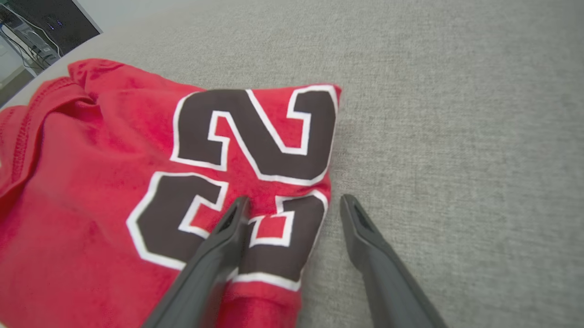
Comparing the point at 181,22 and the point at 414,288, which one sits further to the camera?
the point at 181,22

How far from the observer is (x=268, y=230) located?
87 mm

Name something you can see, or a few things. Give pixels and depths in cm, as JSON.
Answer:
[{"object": "garment", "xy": [113, 151], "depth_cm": 11.0}]

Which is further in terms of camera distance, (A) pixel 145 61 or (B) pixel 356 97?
(A) pixel 145 61

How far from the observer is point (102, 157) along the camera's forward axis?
0.340 ft

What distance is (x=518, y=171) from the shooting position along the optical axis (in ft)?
0.278

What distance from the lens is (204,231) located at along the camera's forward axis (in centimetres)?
8.8

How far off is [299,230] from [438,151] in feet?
0.230

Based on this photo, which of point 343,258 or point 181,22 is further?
point 181,22

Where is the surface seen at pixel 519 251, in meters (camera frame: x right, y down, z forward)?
(0.079, 0.024, 0.074)

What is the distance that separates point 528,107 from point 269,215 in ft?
0.409

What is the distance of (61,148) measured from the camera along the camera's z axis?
109 mm

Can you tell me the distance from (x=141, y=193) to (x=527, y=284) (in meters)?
0.145

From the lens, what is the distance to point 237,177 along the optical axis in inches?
4.05

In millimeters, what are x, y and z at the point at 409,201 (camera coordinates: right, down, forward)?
(48, 8, 91)

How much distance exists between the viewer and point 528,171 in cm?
8.4

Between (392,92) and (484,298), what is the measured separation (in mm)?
99

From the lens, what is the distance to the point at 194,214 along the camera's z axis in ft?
0.298
